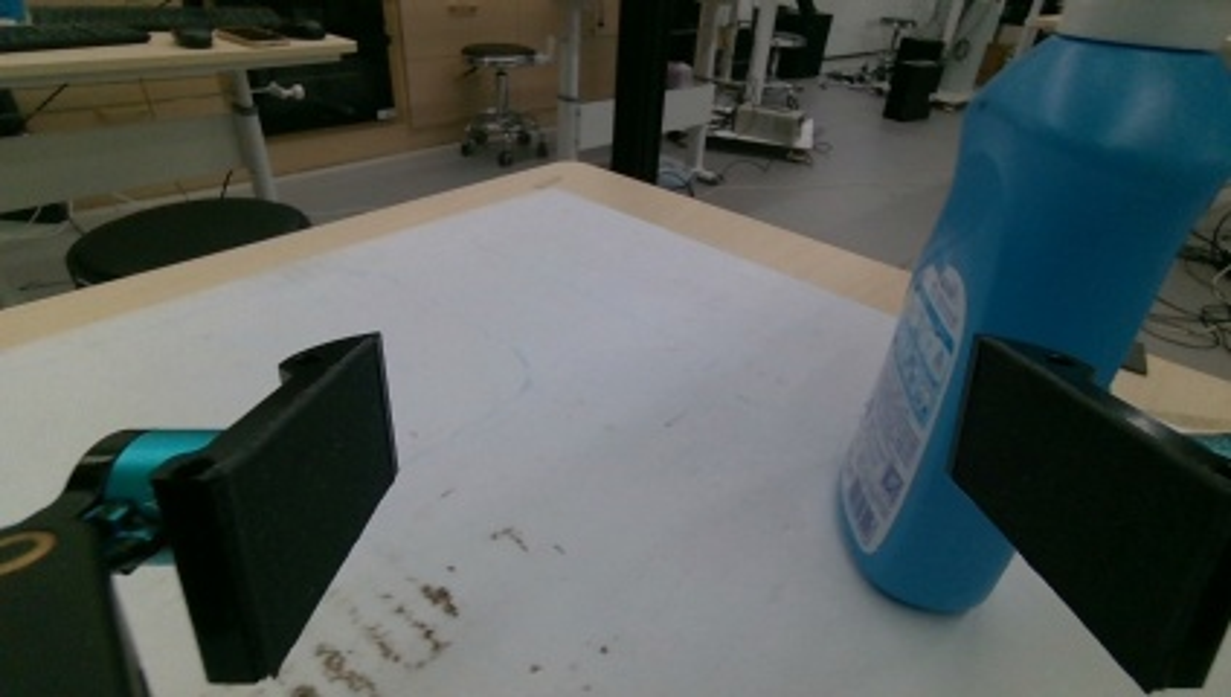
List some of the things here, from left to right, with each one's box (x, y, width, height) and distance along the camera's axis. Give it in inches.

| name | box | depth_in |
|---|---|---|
| black computer keyboard | [0, 23, 148, 29] | 42.6 |
| black round stool | [67, 197, 244, 91] | 34.2 |
| black computer mouse | [171, 26, 41, 23] | 46.8 |
| black round stool | [462, 44, 87, 122] | 110.4 |
| black round stool | [761, 32, 46, 78] | 125.5 |
| blue plastic bottle | [839, 0, 392, 613] | 5.5 |
| black trash bin | [883, 61, 58, 61] | 136.4 |

